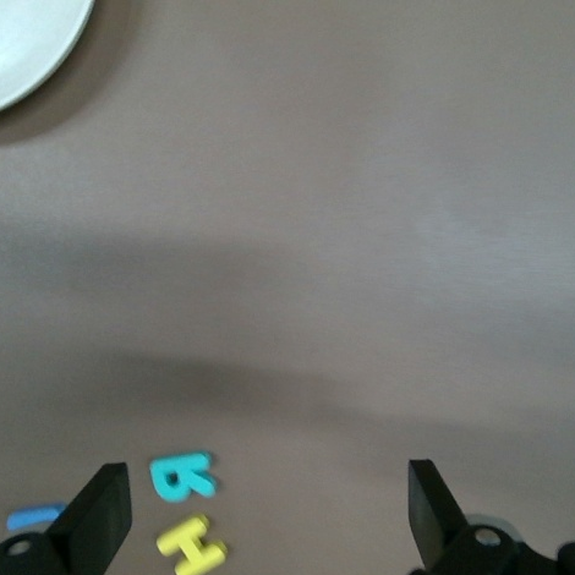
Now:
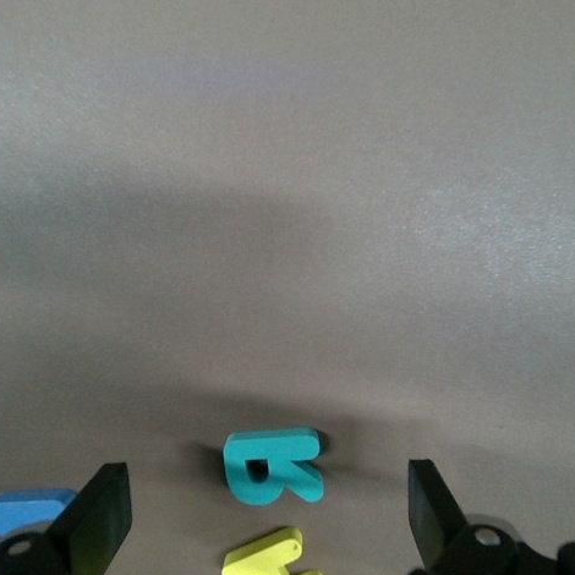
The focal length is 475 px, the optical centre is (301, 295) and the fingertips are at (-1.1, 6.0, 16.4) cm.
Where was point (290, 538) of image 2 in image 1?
[198, 520]
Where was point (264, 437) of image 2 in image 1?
[174, 459]
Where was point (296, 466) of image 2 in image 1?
[196, 475]
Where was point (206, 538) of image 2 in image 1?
[146, 525]
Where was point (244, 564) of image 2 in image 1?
[170, 539]
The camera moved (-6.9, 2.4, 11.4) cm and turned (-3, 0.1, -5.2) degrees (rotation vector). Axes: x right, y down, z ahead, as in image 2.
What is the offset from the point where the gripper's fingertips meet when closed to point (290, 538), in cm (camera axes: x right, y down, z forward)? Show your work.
Match in image 1: (198, 520)
Lens distortion: small
Corrected for the turn = (198, 520) rotated by (3, -0.1, 5.2) degrees = (181, 480)
Disparity in x = 181 - 290 = -109 px
Pixels from centre = 181 - 301 = -120 px
Depth = (focal length * move right - pixels from centre * move ahead) / disparity = (475 * (-6.9) - (-120) * 11.4) / (-109) = (-3277.5 - (-1368)) / (-109) = -1909.5 / (-109) = 17.5 cm
Right of the camera = (x - centre x) * depth / focal length = (290 - 301) * 17.5 / 475 = -0.4 cm
Down from the camera = (y - centre y) * depth / focal length = (538 - 295) * 17.5 / 475 = 9.0 cm
Offset = (right, down, depth) - fingertips = (-0.4, 9.0, 17.5) - (-1.1, 6.0, 16.4) = (0.7, 3.0, 1.1) cm
Is that point where the fingertips would close? no
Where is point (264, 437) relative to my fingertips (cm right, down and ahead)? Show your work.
Match in image 1: (174, 459)
Lens distortion: small
Corrected for the turn = (174, 459) rotated by (3, -0.1, 5.2) degrees = (162, 420)
Disparity in x = 162 - 264 = -102 px
Pixels from centre = 162 - 301 = -139 px
Depth = (focal length * move right - pixels from centre * move ahead) / disparity = (475 * (-6.9) - (-139) * 11.4) / (-102) = (-3277.5 - (-1584.6)) / (-102) = -1692.9 / (-102) = 16.6 cm
Right of the camera = (x - centre x) * depth / focal length = (264 - 301) * 16.6 / 475 = -1.3 cm
Down from the camera = (y - centre y) * depth / focal length = (437 - 295) * 16.6 / 475 = 5.0 cm
Offset = (right, down, depth) - fingertips = (-1.3, 5.0, 16.6) - (-1.1, 6.0, 16.4) = (-0.2, -1.0, 0.2) cm
Is that point where the fingertips would close? yes
